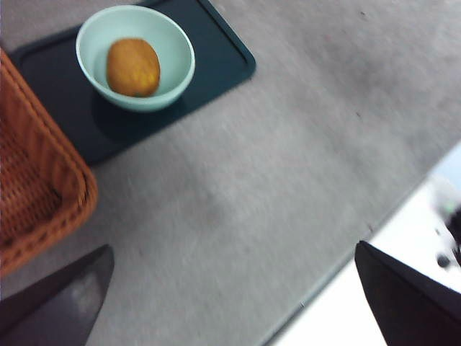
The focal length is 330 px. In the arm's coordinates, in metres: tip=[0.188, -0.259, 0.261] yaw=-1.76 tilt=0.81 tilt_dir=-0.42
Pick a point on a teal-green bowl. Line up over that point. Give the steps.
Teal-green bowl: at (171, 45)
Spot straight below the gripper: (183, 296)
Error right in the image ≈ -0.035 m
Error up in the image ≈ 0.278 m
Image right, in the arm's axes = (cos(yaw), sin(yaw)) = (cos(-1.76), sin(-1.76)) = (-0.188, -0.982)
Image up, in the arm's axes = (-sin(yaw), cos(yaw)) = (0.982, -0.188)
Move = error right × image right + error up × image up = -0.035 × (-0.188, -0.982) + 0.278 × (0.982, -0.188) = (0.280, -0.018) m
Target = tip + move = (0.188, -0.259) + (0.280, -0.018) = (0.468, -0.277) m
Length of the move = √(0.280² + (-0.018)²) = 0.281 m
Lined up already (within 0.02 m)? 0.281 ≥ 0.02, so no
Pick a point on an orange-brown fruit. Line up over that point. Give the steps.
Orange-brown fruit: at (134, 65)
Spot straight below the gripper: (183, 296)
Error right in the image ≈ -0.072 m
Error up in the image ≈ 0.228 m
Image right, in the arm's axes = (cos(yaw), sin(yaw)) = (cos(-1.76), sin(-1.76)) = (-0.188, -0.982)
Image up, in the arm's axes = (-sin(yaw), cos(yaw)) = (0.982, -0.188)
Move = error right × image right + error up × image up = -0.072 × (-0.188, -0.982) + 0.228 × (0.982, -0.188) = (0.237, 0.028) m
Target = tip + move = (0.188, -0.259) + (0.237, 0.028) = (0.425, -0.231) m
Length of the move = √(0.237² + 0.028²) = 0.239 m
Lined up already (within 0.02 m)? 0.239 ≥ 0.02, so no
